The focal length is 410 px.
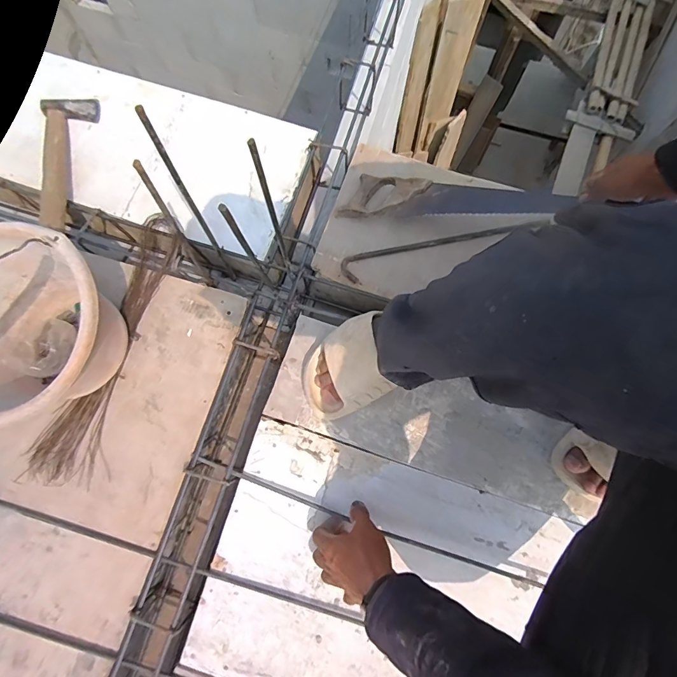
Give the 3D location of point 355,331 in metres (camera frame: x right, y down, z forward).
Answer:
(0.026, -0.011, 0.593)

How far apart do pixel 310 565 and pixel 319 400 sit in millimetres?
236

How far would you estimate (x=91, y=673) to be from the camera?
1.748ft

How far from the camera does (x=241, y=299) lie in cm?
67.4

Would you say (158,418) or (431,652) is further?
(158,418)

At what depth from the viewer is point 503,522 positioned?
61.1 cm

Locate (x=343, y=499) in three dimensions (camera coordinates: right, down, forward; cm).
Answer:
(0.8, 23.9, 60.6)

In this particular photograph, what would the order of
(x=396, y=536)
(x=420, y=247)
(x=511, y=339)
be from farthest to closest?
1. (x=420, y=247)
2. (x=396, y=536)
3. (x=511, y=339)

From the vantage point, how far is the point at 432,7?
1.40 meters

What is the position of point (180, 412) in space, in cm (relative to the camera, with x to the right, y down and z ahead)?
(-24.5, 11.5, 63.2)

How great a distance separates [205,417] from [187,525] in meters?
0.20

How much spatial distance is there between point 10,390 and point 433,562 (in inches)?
25.55

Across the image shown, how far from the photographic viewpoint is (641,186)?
0.50 meters

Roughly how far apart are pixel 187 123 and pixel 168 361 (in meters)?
0.47

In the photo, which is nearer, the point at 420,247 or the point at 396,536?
the point at 396,536

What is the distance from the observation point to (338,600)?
57.3 centimetres

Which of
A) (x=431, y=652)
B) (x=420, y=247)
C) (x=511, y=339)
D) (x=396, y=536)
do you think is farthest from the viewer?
(x=420, y=247)

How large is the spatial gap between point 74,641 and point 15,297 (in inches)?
19.13

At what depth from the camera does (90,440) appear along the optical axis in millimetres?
615

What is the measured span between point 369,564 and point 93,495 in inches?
16.39

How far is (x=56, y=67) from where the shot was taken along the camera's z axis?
0.79 m

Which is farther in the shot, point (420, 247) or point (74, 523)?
point (420, 247)

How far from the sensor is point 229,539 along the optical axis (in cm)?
58.8
